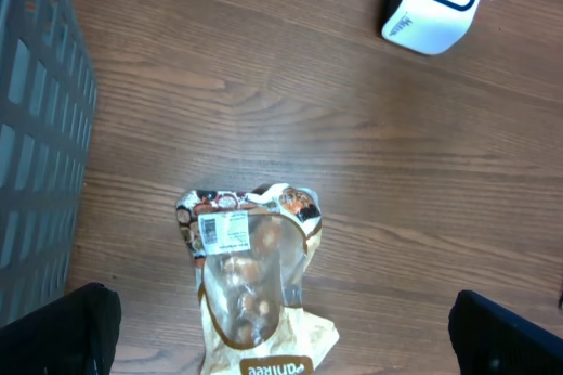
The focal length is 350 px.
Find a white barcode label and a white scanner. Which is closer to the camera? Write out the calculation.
White barcode label: pixel (223, 228), depth ≈ 34.1 cm
White scanner: pixel (430, 10), depth ≈ 38.1 cm
Depths: 34.1 < 38.1
Closer: white barcode label
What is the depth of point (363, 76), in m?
0.426
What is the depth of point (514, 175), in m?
0.474
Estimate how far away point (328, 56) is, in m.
0.416
